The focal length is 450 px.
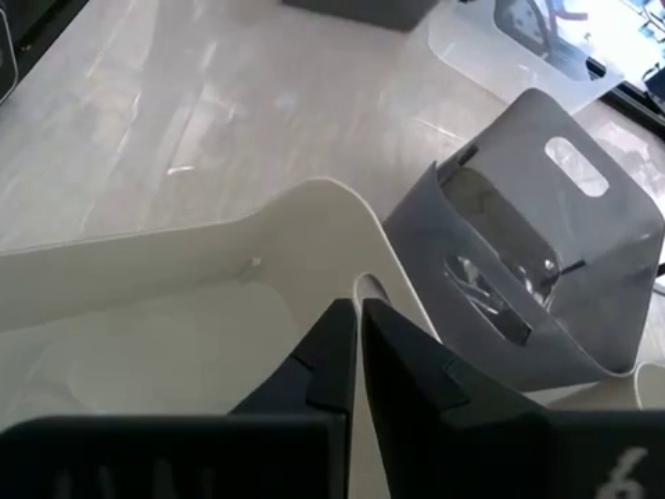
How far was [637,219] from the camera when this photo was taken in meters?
0.309

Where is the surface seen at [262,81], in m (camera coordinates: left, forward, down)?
(0.049, 0.320, -0.119)

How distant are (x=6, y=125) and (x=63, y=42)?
72 millimetres

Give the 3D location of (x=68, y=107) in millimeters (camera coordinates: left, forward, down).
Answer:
(141, 238, -76)

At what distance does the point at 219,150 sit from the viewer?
0.889ft

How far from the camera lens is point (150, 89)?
26.9 cm

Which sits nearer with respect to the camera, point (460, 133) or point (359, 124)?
point (359, 124)

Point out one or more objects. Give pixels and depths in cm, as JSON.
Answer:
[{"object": "light grey basket", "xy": [162, 333], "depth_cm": 20.2}]

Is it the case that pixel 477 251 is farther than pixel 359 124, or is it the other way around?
pixel 359 124

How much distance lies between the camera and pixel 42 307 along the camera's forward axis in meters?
0.170

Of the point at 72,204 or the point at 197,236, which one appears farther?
the point at 72,204

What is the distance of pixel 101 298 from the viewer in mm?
186

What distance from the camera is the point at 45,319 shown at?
0.180 meters

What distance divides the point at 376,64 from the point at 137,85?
215 mm

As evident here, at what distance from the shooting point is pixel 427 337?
85 millimetres

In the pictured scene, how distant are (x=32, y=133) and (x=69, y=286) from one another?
103 mm

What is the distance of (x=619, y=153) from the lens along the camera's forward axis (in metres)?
0.564

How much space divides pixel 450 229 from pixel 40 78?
22.9cm
